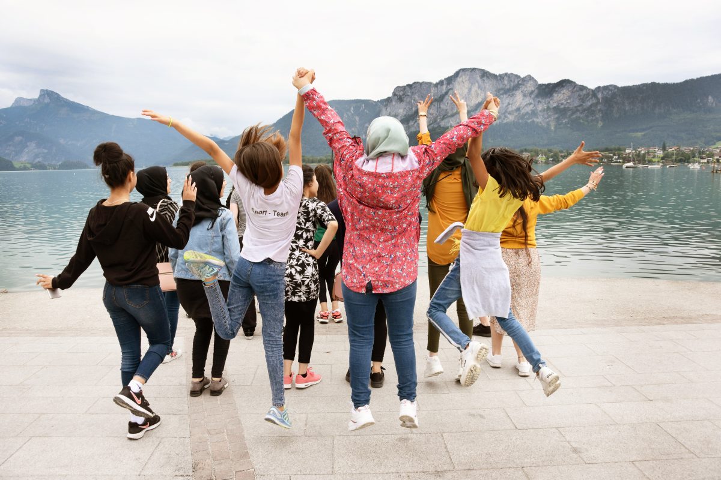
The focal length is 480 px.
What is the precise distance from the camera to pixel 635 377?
411cm

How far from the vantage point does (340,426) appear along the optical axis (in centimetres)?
336

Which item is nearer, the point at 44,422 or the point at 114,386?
the point at 44,422

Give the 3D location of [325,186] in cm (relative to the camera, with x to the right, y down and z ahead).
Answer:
(-39, -59, 527)

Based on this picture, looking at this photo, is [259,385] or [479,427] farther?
[259,385]

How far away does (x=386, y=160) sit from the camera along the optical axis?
8.49 feet

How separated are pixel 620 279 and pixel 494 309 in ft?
19.6

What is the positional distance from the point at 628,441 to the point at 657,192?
209 feet

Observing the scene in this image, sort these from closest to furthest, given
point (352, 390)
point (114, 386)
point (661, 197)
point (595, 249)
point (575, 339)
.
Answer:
point (352, 390) < point (114, 386) < point (575, 339) < point (595, 249) < point (661, 197)

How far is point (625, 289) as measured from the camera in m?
7.41

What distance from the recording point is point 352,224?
2.79m

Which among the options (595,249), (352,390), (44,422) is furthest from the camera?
(595,249)

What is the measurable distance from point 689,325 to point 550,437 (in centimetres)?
347

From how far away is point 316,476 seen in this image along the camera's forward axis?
2.73 metres

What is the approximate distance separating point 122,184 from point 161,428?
172cm

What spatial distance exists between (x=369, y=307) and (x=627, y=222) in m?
32.0

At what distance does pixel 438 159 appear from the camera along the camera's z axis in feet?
8.91

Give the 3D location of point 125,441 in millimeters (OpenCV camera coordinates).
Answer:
(-1568, 1351, 3186)

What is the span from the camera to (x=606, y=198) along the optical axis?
163 ft

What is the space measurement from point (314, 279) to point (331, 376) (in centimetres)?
105

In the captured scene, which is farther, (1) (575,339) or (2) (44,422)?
(1) (575,339)

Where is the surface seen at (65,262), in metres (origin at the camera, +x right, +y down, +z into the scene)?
(-11.50, 0.88, 18.56)

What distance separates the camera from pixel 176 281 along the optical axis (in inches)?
154
